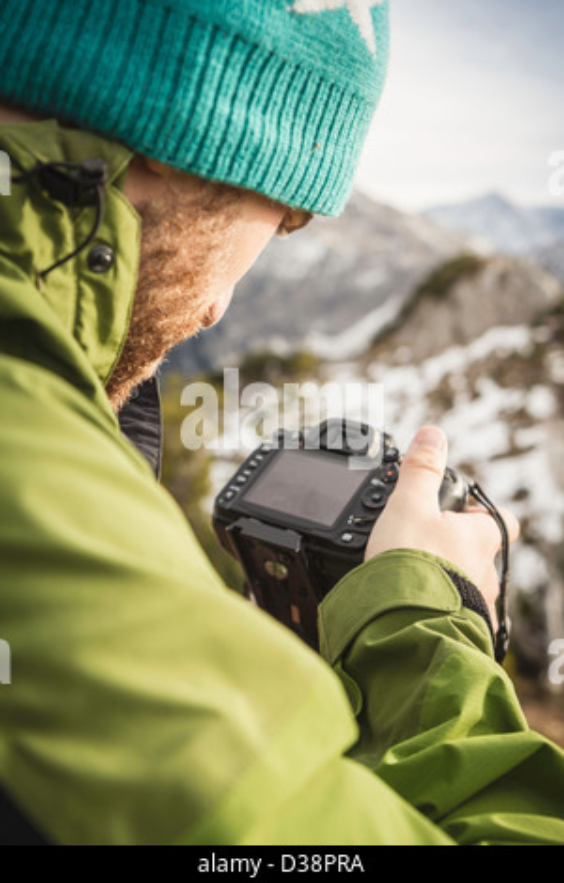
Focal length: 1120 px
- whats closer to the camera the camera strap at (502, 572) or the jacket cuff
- The jacket cuff
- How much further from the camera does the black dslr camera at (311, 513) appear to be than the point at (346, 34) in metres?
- About 0.157 m
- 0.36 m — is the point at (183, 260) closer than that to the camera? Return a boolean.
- False
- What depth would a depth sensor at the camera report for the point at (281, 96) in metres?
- About 0.664 m
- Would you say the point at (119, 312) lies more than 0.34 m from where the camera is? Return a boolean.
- True
